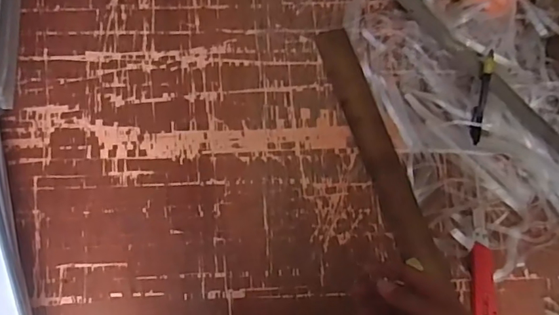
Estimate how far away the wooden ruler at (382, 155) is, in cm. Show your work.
Edges: (327, 31), (428, 273)
Real size across the line of sight: about 36.6 cm
Apparent size = sqrt((428 - 327)^2 + (273 - 31)^2) = 262 px
Focal length: about 470 px
Distance = focal length * real size / apparent size = 470 * 36.6 / 262 = 65.7 cm
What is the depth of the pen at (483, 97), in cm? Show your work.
Edges: (491, 50), (473, 144)
Real size across the line of sight: about 13.1 cm
Apparent size = sqrt((491 - 473)^2 + (144 - 50)^2) = 96 px
Distance = focal length * real size / apparent size = 470 * 13.1 / 96 = 64.1 cm
